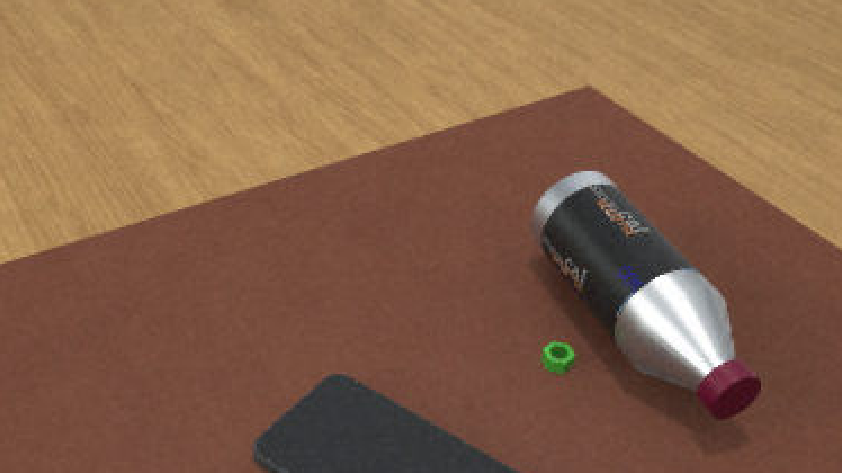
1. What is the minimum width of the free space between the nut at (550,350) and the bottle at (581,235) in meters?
0.022
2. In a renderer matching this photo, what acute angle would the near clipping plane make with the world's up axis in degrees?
37
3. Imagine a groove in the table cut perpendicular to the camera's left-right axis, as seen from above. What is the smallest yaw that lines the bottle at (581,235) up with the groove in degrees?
25
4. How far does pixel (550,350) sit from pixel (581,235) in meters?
0.070
